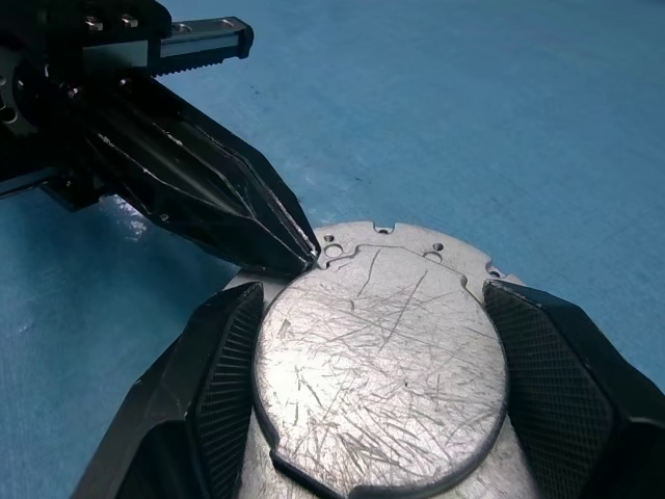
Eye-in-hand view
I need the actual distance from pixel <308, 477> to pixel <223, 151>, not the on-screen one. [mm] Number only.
78

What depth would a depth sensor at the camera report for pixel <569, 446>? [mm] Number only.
67

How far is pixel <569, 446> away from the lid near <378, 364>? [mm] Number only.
35

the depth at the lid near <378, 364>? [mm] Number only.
84

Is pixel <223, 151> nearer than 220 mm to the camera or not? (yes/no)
yes

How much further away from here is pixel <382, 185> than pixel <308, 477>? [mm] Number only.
138

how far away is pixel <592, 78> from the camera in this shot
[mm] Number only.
288

